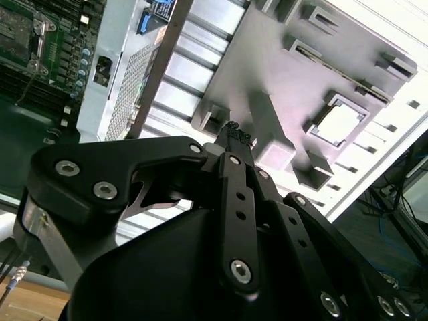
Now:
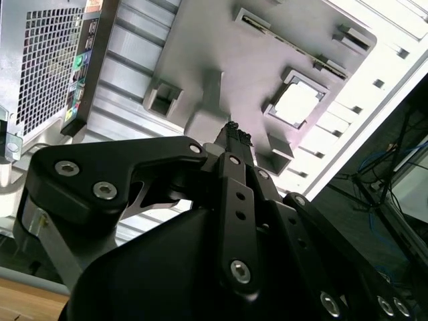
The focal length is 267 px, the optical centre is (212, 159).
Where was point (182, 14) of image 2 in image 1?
[236, 41]
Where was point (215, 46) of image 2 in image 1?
[264, 71]
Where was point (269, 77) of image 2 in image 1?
[313, 99]
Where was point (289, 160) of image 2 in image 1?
[329, 177]
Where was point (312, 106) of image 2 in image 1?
[353, 126]
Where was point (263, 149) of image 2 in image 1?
[302, 165]
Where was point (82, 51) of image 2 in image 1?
[144, 77]
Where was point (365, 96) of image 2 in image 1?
[400, 116]
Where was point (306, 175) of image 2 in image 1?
[339, 188]
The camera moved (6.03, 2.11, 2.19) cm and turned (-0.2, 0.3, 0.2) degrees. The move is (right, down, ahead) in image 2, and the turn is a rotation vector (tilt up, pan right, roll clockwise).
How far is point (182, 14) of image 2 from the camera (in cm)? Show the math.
In image 1: (236, 41)
Lens distortion: small
Without the rotation = (236, 41) rotated by (0.2, -0.3, -0.2) degrees = (234, 40)
Shift in x = 234 − 182 = 52 px
Pixels from centre = 234 − 212 = 22 px
Depth = (focal length × move right − pixels from centre × move ahead) / shift = (267 × 6.03 − 22 × 2.19) / 52 = (1610.01 − 48.18) / 52 = 1561.83 / 52 = 30.0 cm
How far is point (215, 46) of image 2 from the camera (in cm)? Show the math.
In image 1: (264, 71)
Lens distortion: small
Without the rotation = (264, 71) rotated by (0.2, -0.3, -0.2) degrees = (262, 70)
Shift in x = 262 − 215 = 47 px
Pixels from centre = 262 − 212 = 50 px
Depth = (focal length × move right − pixels from centre × move ahead) / shift = (267 × 6.03 − 50 × 2.19) / 47 = (1610.01 − 109.5) / 47 = 1500.51 / 47 = 31.9 cm
